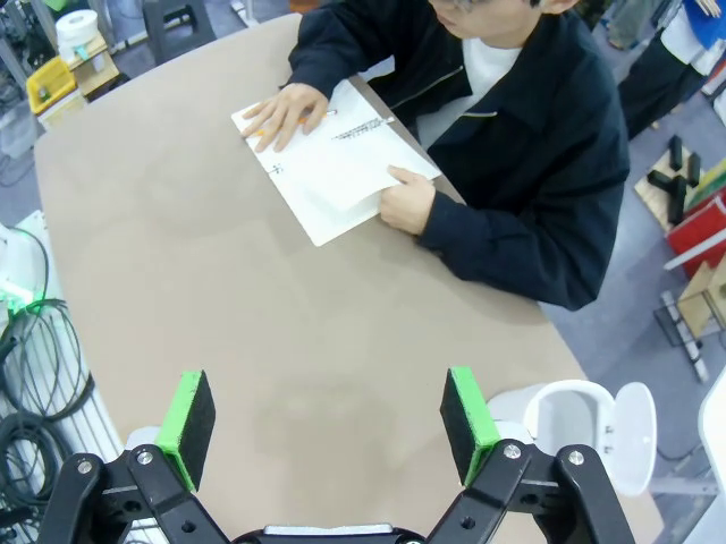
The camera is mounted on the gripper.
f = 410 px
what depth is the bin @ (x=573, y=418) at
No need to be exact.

442 mm

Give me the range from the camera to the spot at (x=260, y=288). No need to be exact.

533 mm

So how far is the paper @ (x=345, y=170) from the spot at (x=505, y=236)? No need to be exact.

252 mm

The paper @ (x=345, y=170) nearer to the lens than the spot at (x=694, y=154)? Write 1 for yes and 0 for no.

1

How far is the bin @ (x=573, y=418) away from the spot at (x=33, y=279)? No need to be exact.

918 mm

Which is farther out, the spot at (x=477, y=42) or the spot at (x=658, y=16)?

the spot at (x=658, y=16)

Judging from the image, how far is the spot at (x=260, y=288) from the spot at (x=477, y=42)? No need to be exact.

478 mm

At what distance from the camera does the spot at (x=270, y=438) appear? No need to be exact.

474 mm

